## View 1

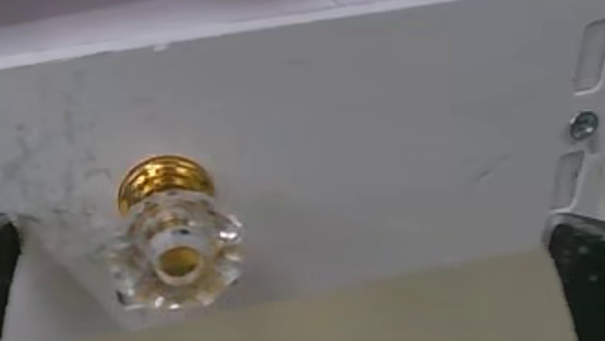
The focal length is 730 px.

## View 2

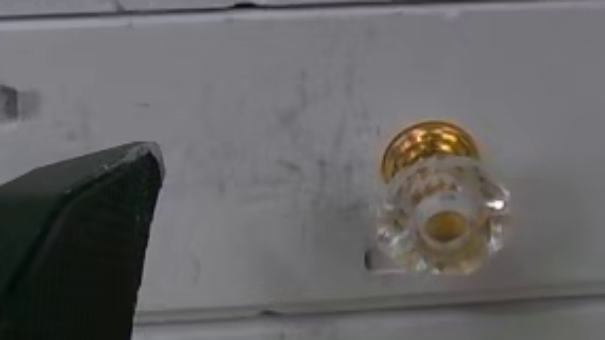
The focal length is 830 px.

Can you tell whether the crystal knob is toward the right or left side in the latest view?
right

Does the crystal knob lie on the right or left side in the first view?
left

